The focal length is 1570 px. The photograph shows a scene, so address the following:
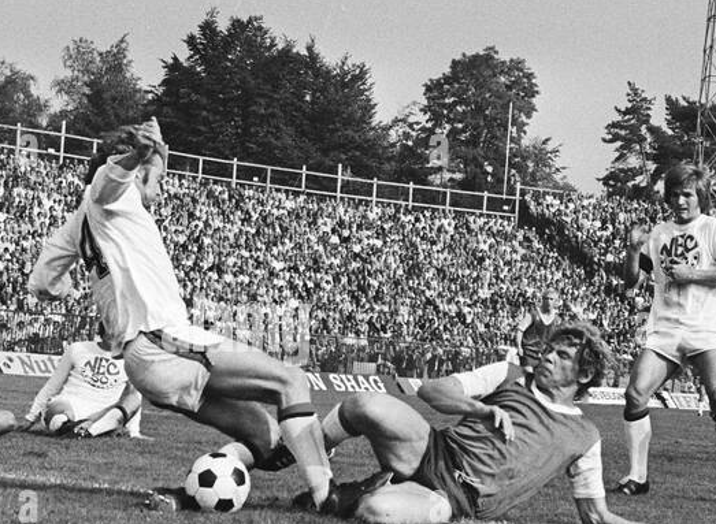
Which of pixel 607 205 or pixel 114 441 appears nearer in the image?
pixel 114 441

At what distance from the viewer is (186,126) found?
80047mm

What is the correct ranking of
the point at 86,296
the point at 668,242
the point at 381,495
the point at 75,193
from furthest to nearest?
the point at 75,193 → the point at 86,296 → the point at 668,242 → the point at 381,495

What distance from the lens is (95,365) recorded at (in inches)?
560

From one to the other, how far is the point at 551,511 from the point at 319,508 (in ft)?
6.20

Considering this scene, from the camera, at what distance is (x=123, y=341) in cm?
876

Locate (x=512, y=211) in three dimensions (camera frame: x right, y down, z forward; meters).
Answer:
(6.03, -1.95, 62.76)

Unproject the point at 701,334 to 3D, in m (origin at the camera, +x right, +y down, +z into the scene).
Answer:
(2.69, 0.58, 12.59)

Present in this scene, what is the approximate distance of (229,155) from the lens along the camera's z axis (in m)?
80.2

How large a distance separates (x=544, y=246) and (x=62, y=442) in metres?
44.4

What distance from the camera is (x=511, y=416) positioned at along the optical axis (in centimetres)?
857

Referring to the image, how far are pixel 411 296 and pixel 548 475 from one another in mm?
41243

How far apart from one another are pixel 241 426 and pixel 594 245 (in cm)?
4931

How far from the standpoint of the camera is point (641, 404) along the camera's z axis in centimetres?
1199

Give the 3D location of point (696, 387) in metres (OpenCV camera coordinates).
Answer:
(8.38, 3.16, 39.77)

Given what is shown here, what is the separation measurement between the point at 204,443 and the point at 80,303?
23854 mm

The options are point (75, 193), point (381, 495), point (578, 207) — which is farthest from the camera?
point (578, 207)

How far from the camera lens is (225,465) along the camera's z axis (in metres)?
8.54

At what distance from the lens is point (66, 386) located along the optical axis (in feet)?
46.6

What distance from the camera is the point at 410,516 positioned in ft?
27.1

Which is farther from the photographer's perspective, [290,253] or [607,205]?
[607,205]

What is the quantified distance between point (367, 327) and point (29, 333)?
1301 centimetres
